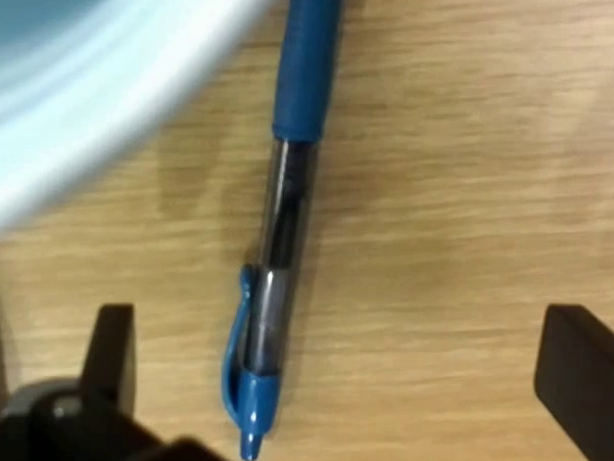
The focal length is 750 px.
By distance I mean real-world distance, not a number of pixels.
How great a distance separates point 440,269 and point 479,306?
1.5 cm

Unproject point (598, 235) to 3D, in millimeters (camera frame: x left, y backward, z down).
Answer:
(-68, -192, 1)

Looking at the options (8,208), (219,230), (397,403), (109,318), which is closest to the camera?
(8,208)

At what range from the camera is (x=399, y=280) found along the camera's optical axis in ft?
0.62

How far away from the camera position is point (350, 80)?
0.17 metres

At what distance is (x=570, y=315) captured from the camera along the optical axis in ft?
0.52

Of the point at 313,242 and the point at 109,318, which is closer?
the point at 109,318

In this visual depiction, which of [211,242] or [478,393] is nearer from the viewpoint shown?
[211,242]

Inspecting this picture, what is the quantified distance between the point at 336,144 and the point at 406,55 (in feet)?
0.08

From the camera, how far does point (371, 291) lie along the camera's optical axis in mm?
190

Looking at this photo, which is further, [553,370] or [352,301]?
[352,301]

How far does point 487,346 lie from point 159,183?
0.306 feet

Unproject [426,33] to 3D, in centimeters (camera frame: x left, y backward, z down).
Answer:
(-2.5, -16.8, -4.2)

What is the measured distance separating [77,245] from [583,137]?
0.391ft

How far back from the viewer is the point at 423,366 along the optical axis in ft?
0.66

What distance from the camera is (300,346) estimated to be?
7.61 inches

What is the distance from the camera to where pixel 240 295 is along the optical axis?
0.608ft

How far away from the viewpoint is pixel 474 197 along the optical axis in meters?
0.18

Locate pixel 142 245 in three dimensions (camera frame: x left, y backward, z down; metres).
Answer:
(0.040, -0.177, 0.004)

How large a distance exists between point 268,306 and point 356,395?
41 mm

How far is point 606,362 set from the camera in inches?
5.60

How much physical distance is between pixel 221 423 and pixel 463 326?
67 millimetres

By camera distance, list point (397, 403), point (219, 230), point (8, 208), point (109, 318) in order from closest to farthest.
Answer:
point (8, 208), point (109, 318), point (219, 230), point (397, 403)
